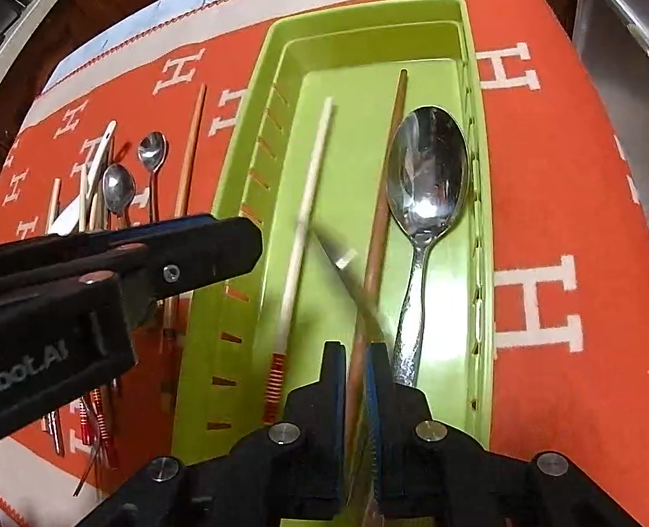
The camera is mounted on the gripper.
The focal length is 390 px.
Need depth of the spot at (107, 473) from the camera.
Close to 7.6 in.
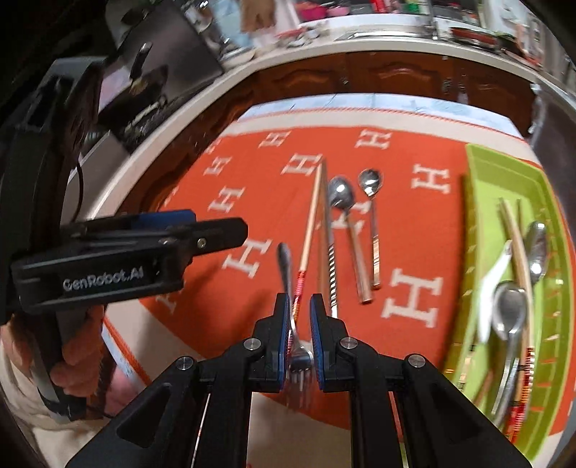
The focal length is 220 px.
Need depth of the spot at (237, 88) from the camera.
Close to 22.8 in.
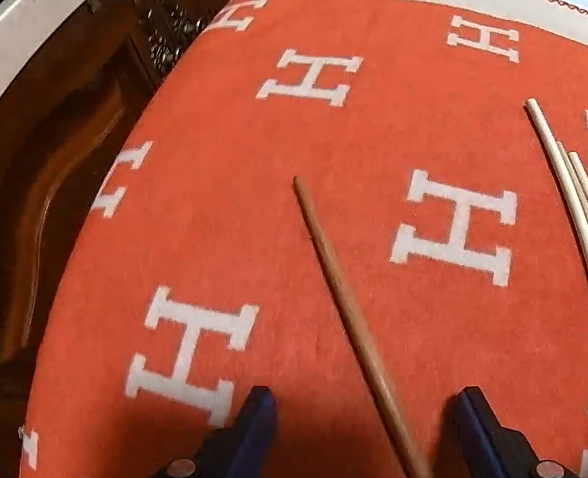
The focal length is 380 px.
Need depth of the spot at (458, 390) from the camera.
Close to 4.3 in.
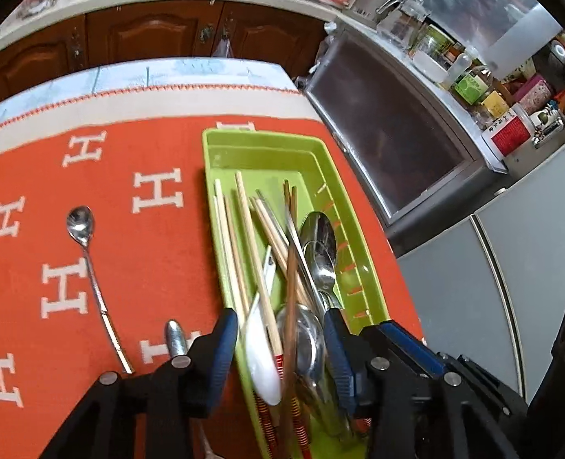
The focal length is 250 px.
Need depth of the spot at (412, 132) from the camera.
Close to 20.6 in.
